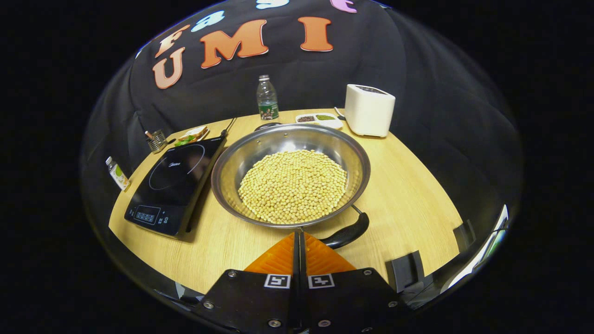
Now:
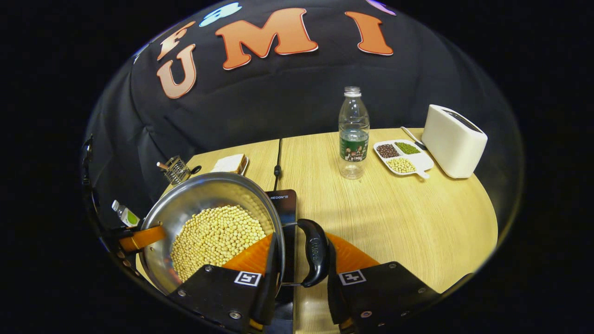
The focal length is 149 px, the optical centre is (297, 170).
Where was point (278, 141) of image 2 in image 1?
[234, 119]
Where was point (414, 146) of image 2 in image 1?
[333, 117]
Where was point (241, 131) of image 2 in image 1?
[208, 114]
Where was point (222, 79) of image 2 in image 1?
[201, 74]
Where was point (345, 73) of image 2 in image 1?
[287, 68]
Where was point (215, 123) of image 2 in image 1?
[191, 107]
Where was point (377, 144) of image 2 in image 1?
[301, 116]
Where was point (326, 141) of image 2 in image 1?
hidden
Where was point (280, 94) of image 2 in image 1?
[237, 85]
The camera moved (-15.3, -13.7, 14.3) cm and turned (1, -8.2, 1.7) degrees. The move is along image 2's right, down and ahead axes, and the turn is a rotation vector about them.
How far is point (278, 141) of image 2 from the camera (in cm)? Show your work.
Match in image 1: (234, 119)
Lens distortion: too large to triangulate
Estimated depth ≈ 52.5 cm
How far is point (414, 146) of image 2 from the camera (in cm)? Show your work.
Match in image 1: (333, 117)
Lens distortion: too large to triangulate
Estimated depth ≈ 34.2 cm
